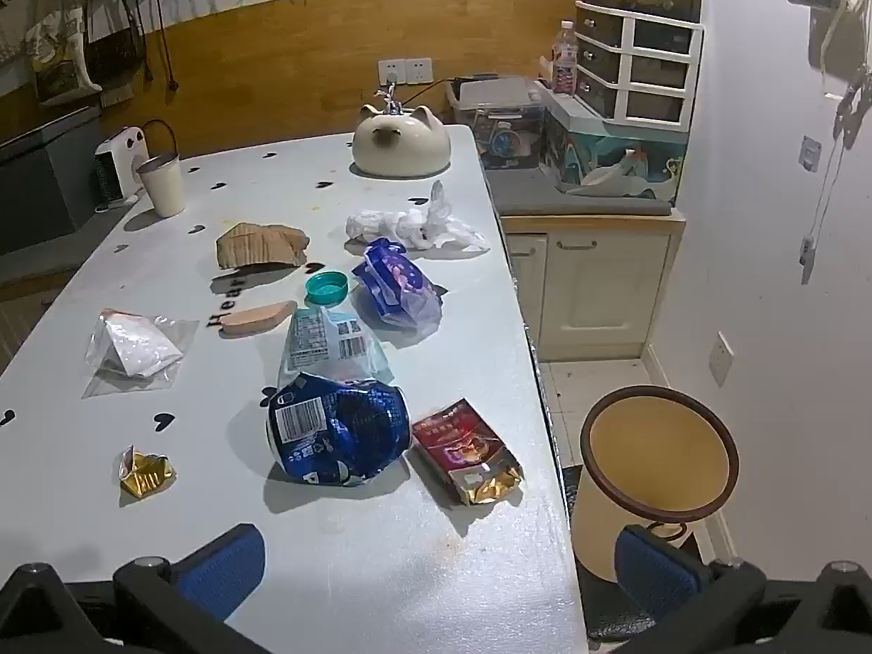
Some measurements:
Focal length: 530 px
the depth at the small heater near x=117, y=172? The camera is 135.8 centimetres from the small heater near x=117, y=172.
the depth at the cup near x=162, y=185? The camera is 78.2 centimetres from the cup near x=162, y=185.
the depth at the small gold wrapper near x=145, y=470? The camera is 42.0 centimetres from the small gold wrapper near x=145, y=470.
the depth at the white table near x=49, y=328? The camera is 62.2 centimetres from the white table near x=49, y=328.
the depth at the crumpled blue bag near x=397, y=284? The camera is 51.9 centimetres from the crumpled blue bag near x=397, y=284.
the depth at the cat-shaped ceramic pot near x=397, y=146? The camera is 80.6 centimetres from the cat-shaped ceramic pot near x=397, y=146.
